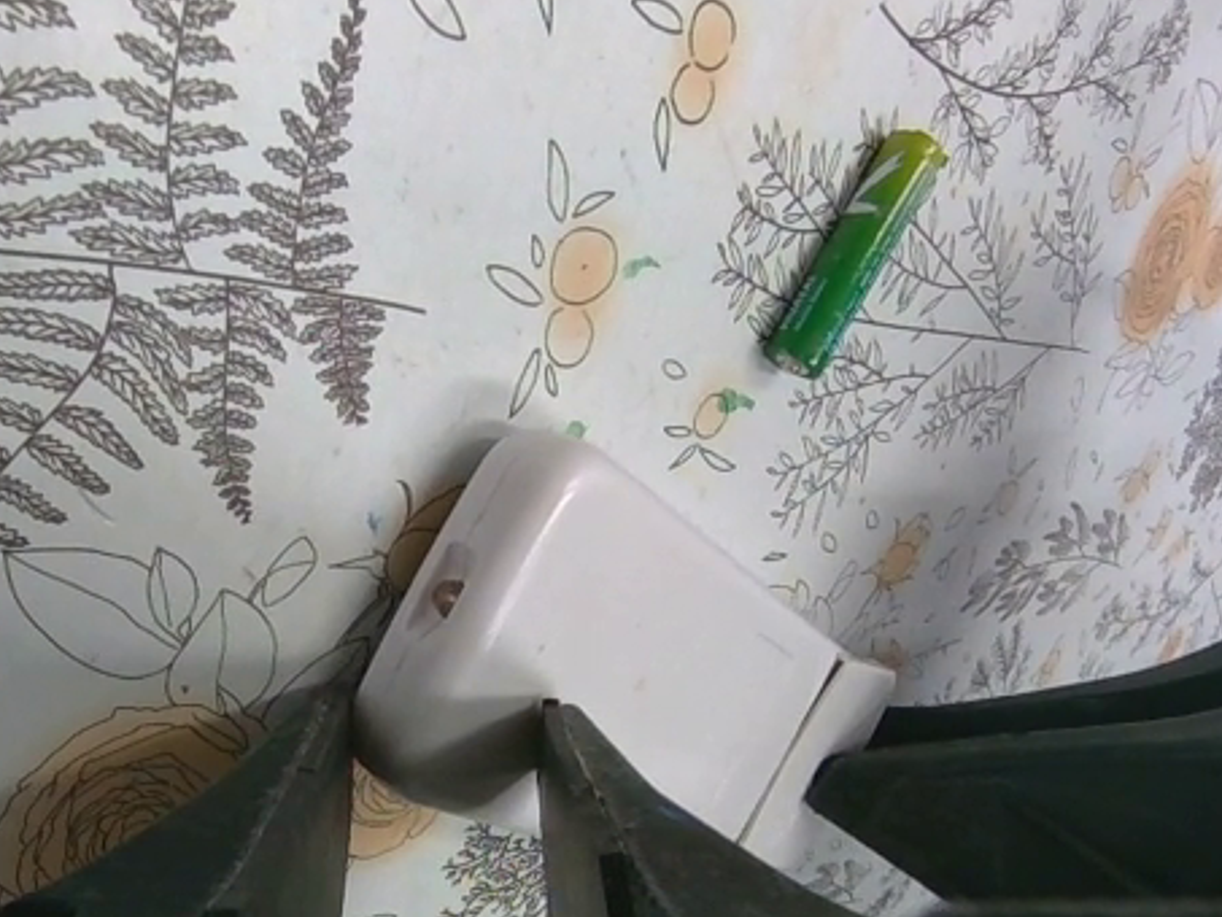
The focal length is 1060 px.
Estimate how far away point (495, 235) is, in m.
0.137
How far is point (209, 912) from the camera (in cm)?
7.5
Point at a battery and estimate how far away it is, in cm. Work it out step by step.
Location: (883, 209)
Opposite edges: (785, 371), (926, 135)
Size in pixels = √((926 - 785)² + (371 - 135)²) = 275 px
Physical size ≈ 4.4 cm
Depth = focal length · physical size / size in pixels = 1060 · 4.4 / 275 = 17.0 cm
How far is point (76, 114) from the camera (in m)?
0.101
